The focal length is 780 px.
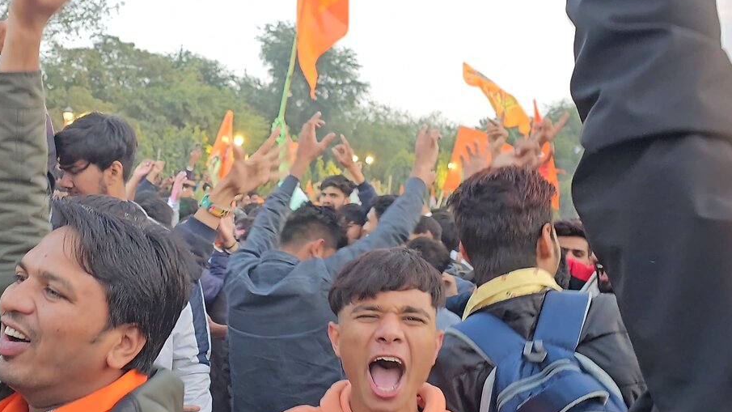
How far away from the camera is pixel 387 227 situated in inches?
138

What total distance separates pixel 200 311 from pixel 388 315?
969 mm

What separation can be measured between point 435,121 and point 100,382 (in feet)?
205

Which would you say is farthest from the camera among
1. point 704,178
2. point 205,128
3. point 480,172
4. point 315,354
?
point 205,128

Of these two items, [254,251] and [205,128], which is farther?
[205,128]

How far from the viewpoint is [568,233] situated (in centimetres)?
453

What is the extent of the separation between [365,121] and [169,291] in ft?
181

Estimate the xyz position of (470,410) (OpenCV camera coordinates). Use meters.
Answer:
(0.29, 0.57, 2.19)

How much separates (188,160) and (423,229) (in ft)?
90.5

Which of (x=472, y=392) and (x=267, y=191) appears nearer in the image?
(x=472, y=392)

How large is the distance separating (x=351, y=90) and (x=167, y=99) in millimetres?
18299

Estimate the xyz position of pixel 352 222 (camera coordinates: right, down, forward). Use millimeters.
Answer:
(-114, 131, 6287)

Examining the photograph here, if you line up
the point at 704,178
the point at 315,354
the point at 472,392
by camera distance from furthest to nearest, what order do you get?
the point at 315,354 → the point at 472,392 → the point at 704,178

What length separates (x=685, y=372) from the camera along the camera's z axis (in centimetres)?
73

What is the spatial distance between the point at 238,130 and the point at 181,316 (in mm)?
38707

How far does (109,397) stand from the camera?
149 cm

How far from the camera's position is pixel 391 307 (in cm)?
237

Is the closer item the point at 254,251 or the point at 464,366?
the point at 464,366

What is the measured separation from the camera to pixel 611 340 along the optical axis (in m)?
2.04

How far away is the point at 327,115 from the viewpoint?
52.3 metres

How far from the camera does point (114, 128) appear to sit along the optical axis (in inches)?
126

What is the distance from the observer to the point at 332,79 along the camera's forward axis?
174ft

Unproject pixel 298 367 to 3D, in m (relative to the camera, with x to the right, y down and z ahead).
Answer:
(-0.28, 0.67, 3.21)
